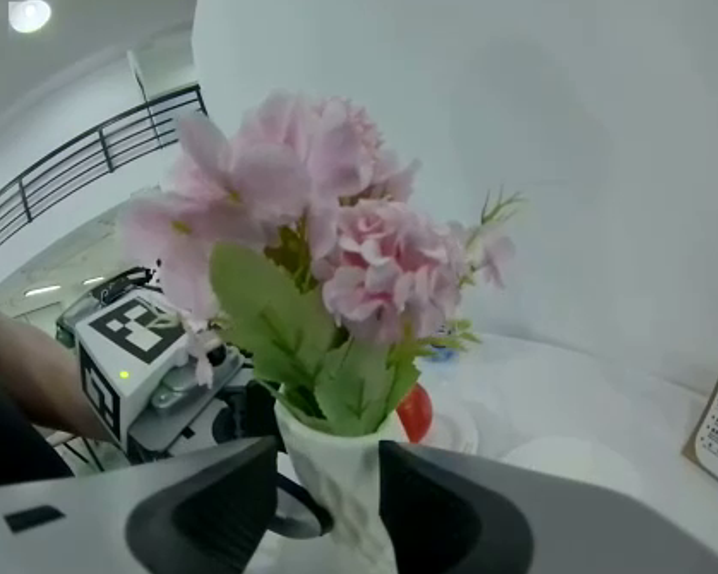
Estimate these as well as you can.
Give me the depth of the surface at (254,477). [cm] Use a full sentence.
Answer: The camera sees the surface at (254,477) at a depth of 7.1 cm.
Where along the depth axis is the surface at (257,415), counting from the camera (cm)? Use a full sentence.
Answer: The surface at (257,415) appears at a camera distance of 16.7 cm.
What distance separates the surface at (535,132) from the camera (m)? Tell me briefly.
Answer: The surface at (535,132) is at a depth of 0.286 m.
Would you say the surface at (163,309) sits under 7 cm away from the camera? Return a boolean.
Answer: false
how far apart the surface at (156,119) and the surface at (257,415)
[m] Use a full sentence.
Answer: The actual distance between the surface at (156,119) and the surface at (257,415) is close to 4.497 m.
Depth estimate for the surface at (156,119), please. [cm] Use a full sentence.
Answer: The camera is separated from the surface at (156,119) by 269.3 cm.
